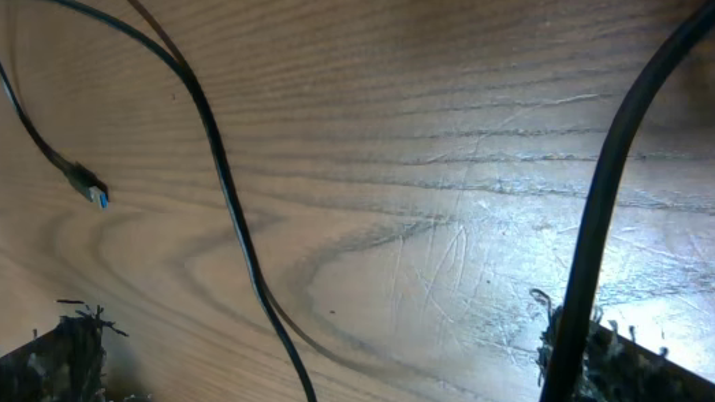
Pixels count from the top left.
What's the straight-line gap from fingertip to the black plug seen at x=84, y=178 (m)? 0.279 meters
